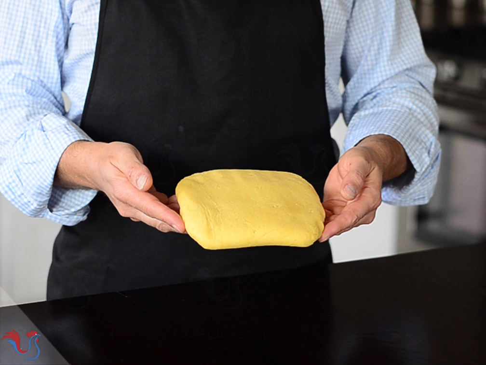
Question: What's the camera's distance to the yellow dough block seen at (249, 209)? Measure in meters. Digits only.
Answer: 1.223

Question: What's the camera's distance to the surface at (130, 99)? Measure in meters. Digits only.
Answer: 1.351

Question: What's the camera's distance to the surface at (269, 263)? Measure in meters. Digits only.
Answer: 1.451

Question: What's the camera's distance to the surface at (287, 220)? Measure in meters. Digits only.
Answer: 1.231

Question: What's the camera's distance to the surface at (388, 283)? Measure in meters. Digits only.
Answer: 1.282

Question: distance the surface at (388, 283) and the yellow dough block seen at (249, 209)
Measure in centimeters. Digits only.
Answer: 22.9

